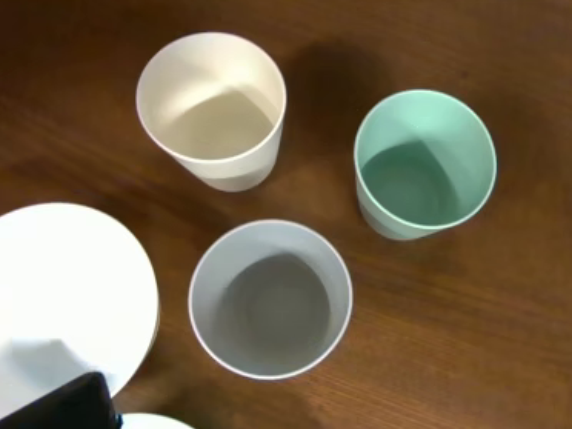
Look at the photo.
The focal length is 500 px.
Were the green cup dragged directly toward the gripper, would it drift right or left in this view?
Answer: Left
To push the green cup off the nearer of the photo's left and right edges, which side of it do I poke, left or right?
Answer: Left
To hold on to the white plate at pixel (40,317) with a single half-width crop, which side should I cut away, right or left?
Answer: Right
